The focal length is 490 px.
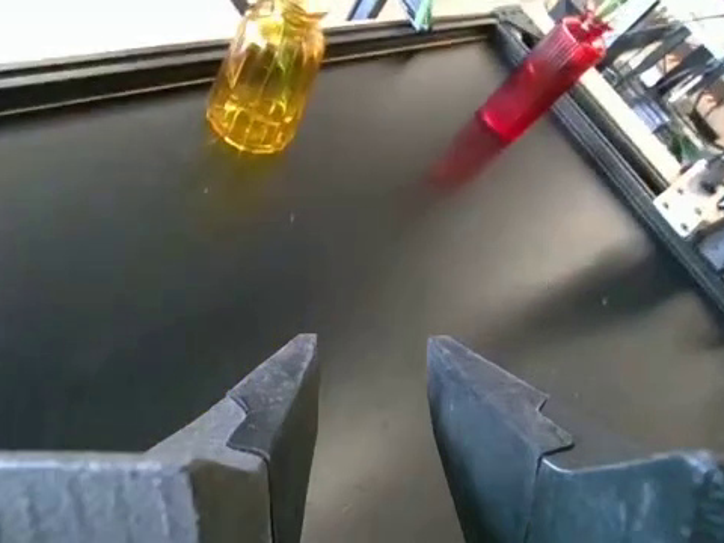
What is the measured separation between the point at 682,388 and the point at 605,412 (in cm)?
11.3

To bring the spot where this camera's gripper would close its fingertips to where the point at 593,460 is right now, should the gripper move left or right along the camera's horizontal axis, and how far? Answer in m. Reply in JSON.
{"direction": "right", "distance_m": 0.024}

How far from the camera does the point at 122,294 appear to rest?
266mm

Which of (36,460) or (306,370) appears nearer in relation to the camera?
(36,460)

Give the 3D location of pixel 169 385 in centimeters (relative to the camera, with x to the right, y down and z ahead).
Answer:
(-10.3, 6.1, 25.6)

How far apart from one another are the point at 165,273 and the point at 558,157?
0.442m

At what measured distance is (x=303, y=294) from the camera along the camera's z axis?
1.049ft

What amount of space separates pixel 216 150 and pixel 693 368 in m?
0.470

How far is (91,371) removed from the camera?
241mm

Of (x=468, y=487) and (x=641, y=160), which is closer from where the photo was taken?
(x=468, y=487)

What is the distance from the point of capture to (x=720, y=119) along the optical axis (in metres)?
2.629

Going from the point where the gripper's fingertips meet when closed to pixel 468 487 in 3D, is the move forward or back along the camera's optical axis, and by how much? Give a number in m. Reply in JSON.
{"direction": "back", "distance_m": 0.027}

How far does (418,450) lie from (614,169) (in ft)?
1.418

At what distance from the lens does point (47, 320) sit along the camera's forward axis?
0.795 feet

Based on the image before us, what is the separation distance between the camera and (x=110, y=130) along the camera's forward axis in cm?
31.0

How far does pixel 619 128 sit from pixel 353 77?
364mm

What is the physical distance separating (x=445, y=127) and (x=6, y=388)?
40.8 cm

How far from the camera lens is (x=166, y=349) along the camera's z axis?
0.264m

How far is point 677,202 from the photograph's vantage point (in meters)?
0.577

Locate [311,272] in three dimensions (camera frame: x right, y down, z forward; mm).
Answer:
(-35, 1, 330)

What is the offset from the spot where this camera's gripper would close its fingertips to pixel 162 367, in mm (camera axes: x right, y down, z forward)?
(-112, 32, 148)

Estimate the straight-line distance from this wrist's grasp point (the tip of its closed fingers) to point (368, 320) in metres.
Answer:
0.224

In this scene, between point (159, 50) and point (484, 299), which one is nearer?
point (159, 50)

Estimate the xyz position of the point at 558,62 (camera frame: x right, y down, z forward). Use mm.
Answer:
(175, -186, 446)

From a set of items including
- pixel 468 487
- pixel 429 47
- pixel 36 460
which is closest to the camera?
pixel 36 460

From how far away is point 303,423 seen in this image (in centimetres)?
8.0

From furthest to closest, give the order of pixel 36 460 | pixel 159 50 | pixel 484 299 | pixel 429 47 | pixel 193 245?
pixel 429 47, pixel 484 299, pixel 159 50, pixel 193 245, pixel 36 460
